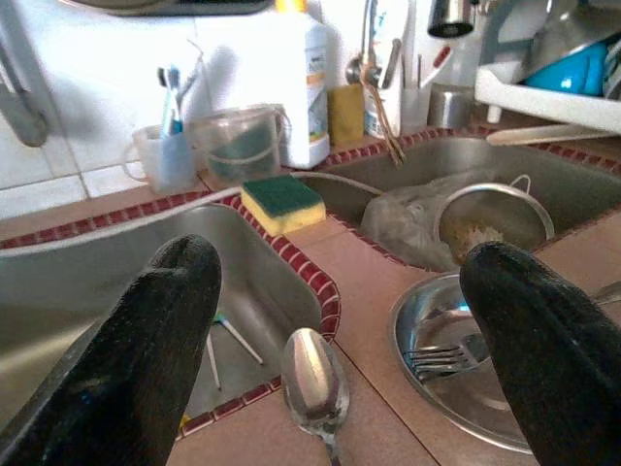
Give your best guess for how wide the yellow-green sponge is. Measure in cm.
Around 8.2 cm across.
Give the depth of the yellow-green sponge relative to the camera. Measure in cm.
42.7 cm, roughly.
